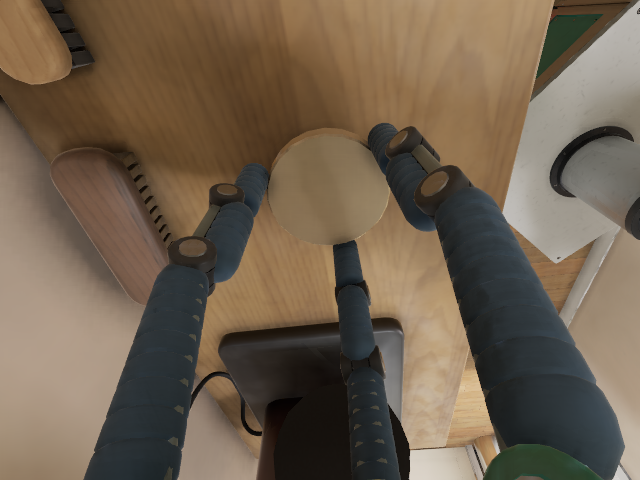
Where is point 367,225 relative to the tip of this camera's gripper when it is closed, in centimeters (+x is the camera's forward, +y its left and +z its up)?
(1.4, -2.4, -1.3)

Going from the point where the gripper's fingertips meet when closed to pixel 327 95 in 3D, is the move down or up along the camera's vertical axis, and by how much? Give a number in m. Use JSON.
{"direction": "up", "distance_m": 0.079}

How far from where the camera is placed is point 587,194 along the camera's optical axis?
73.5 cm

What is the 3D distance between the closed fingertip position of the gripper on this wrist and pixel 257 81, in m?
0.105

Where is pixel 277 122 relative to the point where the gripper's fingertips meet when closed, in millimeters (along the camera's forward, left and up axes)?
(55, 35, 64)

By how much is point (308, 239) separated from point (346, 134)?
2.58 inches

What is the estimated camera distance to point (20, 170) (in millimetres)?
218

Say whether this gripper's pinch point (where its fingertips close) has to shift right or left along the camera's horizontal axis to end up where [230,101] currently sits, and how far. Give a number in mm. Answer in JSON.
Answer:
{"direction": "left", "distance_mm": 67}

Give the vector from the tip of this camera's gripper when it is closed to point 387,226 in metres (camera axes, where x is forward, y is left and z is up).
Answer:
(0.110, -0.057, -0.009)

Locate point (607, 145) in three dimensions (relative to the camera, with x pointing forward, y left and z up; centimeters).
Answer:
(72.0, -68.3, 22.5)

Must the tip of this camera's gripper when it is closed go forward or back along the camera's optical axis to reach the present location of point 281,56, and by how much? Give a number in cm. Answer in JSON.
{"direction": "forward", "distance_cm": 3.1}

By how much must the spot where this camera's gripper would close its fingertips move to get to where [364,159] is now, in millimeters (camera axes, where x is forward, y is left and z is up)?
(-9, -19, 20)

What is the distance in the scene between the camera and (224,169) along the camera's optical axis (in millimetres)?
242

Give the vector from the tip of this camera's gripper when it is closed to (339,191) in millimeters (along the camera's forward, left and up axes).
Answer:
(1, -6, 5)

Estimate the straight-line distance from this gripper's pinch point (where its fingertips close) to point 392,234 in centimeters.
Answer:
13.2

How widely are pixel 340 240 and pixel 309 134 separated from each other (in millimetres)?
66

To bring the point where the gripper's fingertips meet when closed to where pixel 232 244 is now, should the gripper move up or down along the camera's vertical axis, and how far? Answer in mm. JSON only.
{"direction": "down", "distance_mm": 23}

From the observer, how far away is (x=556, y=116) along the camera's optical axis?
0.738 meters

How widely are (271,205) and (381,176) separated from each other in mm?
63

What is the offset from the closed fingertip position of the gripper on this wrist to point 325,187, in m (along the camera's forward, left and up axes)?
(0.000, 0.001, 0.007)
